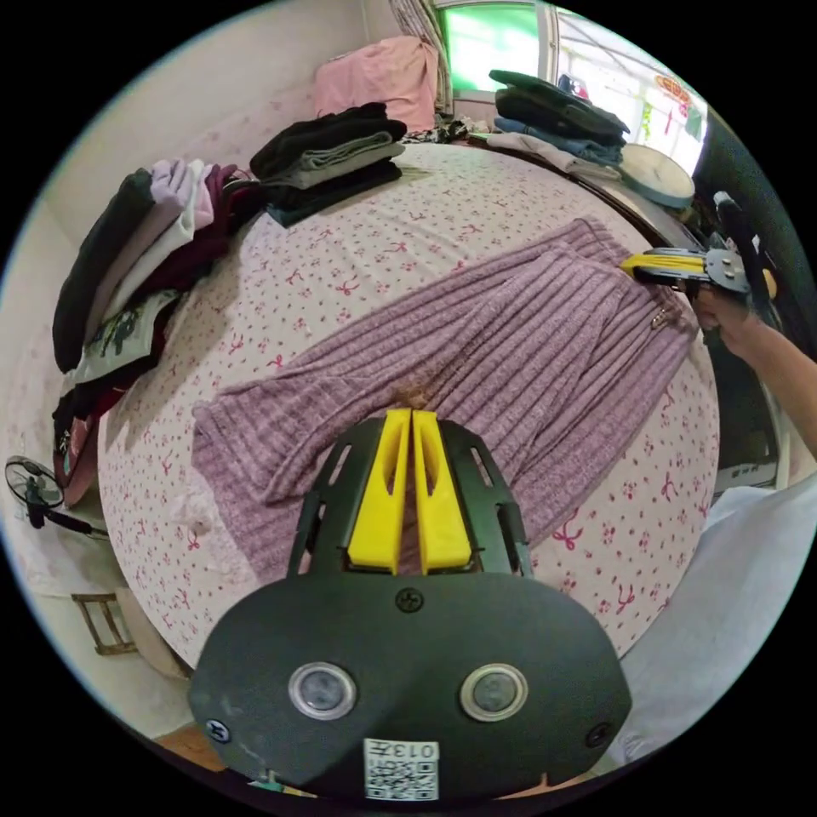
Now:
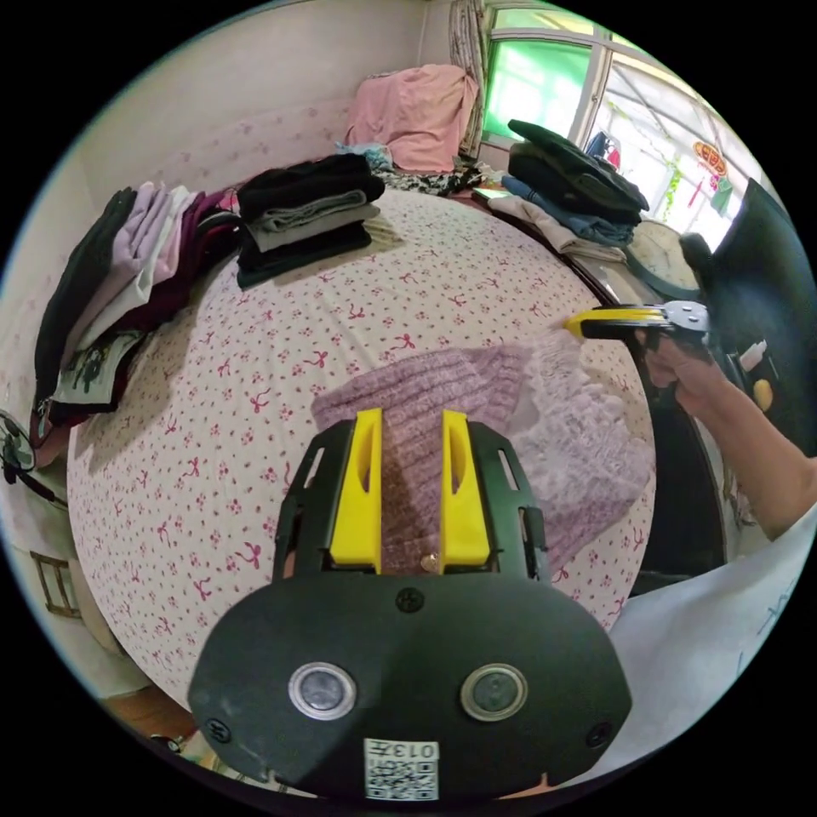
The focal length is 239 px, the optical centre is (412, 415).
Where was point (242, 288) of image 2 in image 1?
[286, 226]
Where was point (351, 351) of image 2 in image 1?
[428, 238]
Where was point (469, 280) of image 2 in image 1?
[502, 191]
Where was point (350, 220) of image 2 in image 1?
[381, 157]
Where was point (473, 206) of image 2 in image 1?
[473, 147]
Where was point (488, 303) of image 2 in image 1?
[526, 204]
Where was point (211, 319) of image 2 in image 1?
[260, 254]
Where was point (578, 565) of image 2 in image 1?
[676, 392]
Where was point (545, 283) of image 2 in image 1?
[562, 193]
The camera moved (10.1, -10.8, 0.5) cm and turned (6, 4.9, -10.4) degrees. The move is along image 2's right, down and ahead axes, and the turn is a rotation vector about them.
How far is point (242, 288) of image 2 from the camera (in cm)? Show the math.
Same point in image 1: (286, 226)
Lens distortion: too large to triangulate
Estimated depth ≈ 30.5 cm
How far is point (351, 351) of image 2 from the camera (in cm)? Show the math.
Same point in image 1: (428, 238)
Lens distortion: too large to triangulate
Estimated depth ≈ 26.0 cm
